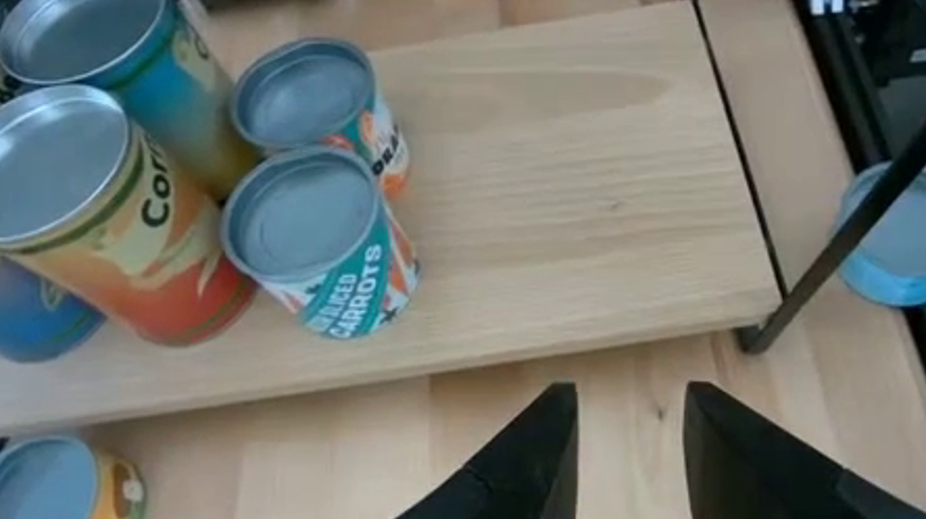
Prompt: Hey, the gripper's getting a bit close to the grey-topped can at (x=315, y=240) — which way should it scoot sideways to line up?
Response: left

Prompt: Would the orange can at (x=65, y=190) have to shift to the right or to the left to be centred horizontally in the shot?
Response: right

